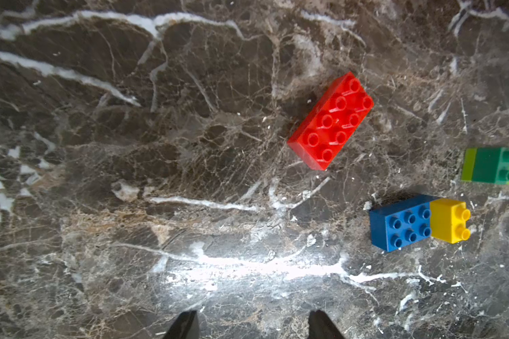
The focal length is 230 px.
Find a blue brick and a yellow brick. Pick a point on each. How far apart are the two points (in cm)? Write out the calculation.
Blue brick: pixel (400, 221), depth ≈ 19.4 cm
Yellow brick: pixel (450, 213), depth ≈ 19.0 cm
Difference across the image ≈ 3.9 cm
Depth difference = 19.4 − 19.0 = 0.4 cm
Straight-line distance = √(difference across the image² + depth difference²) = √(3.9² + 0.4²) = 3.9 cm
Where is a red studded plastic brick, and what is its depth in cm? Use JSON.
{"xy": [330, 124], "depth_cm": 16.4}
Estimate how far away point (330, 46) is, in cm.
18.1
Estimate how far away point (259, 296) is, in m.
0.195
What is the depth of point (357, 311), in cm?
22.7
